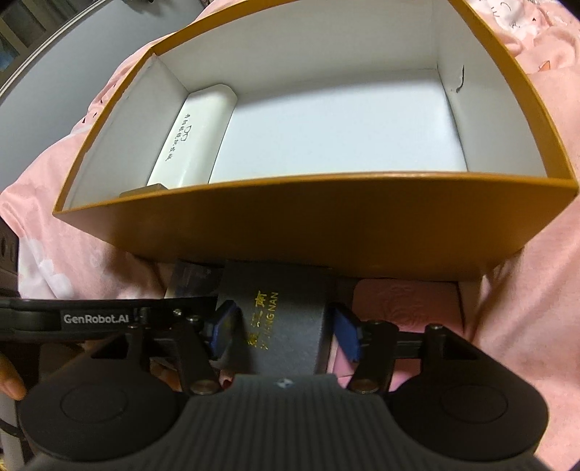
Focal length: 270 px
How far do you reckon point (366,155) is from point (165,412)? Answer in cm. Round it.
Around 21 centimeters.
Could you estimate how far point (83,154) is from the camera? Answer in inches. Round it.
Around 7 inches.
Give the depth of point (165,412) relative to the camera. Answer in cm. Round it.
Around 5 centimeters.
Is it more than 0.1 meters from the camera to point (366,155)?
Yes.
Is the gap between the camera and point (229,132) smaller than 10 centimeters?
No.
